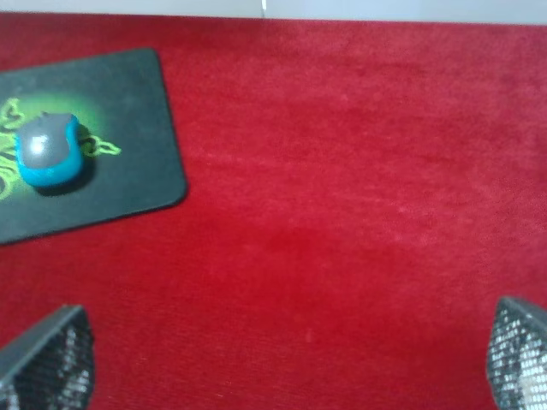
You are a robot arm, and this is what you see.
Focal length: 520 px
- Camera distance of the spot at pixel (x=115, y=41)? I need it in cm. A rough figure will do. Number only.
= 64
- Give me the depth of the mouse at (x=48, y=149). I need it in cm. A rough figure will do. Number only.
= 47
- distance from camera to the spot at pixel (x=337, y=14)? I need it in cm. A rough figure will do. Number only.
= 66
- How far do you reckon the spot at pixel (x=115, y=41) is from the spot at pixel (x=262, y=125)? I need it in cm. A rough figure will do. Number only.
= 24
